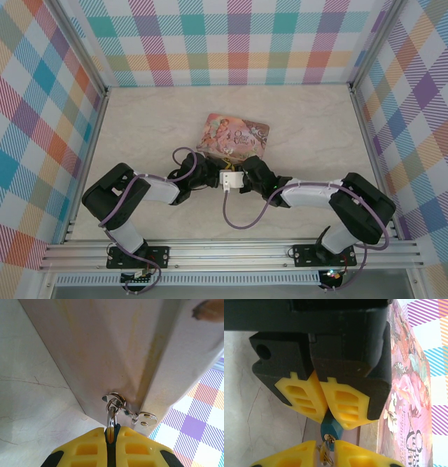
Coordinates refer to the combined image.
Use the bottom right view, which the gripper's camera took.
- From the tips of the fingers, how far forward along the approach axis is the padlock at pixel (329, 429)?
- Approximately 8 millimeters.
